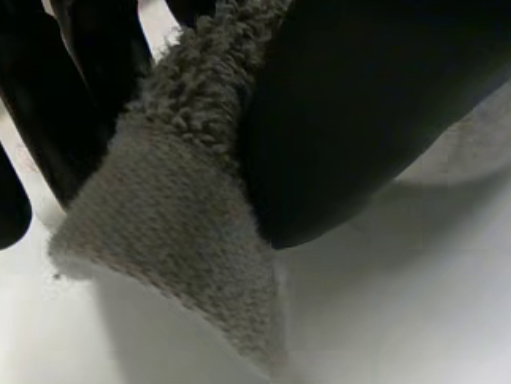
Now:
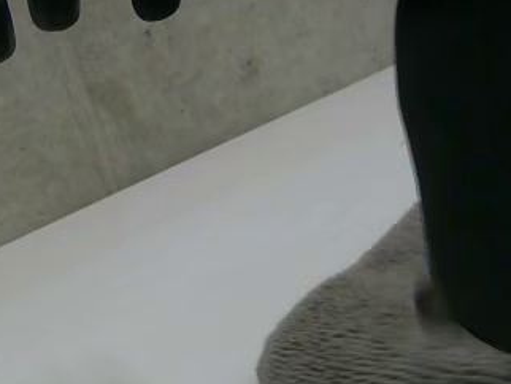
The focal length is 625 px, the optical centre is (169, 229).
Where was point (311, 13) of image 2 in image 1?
out of view
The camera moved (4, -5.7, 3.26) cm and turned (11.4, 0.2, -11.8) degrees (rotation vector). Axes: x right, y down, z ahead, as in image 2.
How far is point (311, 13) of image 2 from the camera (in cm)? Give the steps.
Same point in image 1: out of view, so can't triangulate
Depth ≈ 77.9 cm
